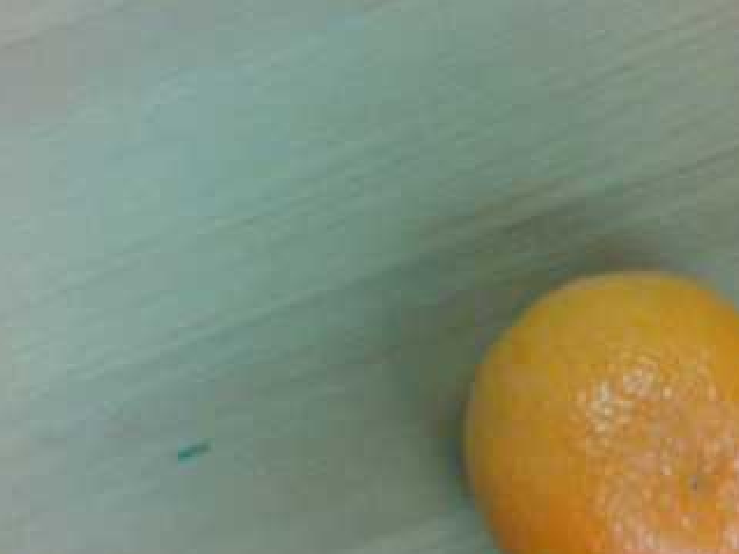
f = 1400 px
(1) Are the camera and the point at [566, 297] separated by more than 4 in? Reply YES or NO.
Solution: YES.
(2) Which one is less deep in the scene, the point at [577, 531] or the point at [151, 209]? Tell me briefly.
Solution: Going with the point at [577, 531].
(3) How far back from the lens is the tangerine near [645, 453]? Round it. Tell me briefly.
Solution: 8 in or so.
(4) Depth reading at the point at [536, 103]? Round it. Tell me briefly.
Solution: It's roughly 9 in from the lens.
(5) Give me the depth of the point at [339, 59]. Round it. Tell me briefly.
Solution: Close to 9 in.
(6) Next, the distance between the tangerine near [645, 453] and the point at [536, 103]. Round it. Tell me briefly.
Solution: roughly 3 in
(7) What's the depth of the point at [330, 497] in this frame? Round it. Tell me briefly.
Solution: Roughly 9 in.
